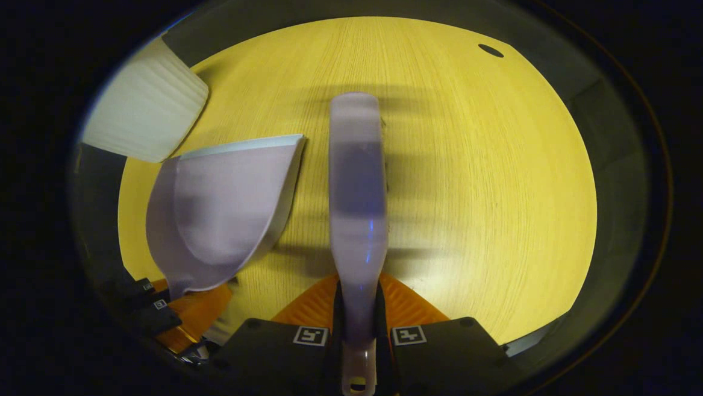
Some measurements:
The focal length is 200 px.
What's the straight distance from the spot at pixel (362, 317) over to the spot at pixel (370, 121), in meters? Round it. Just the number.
0.13
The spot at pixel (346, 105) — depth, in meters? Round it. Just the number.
0.11
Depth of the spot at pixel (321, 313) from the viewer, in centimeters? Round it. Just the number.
8
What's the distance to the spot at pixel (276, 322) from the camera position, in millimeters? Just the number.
65
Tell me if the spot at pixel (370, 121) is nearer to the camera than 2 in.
no
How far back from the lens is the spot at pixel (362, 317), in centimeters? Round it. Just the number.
9
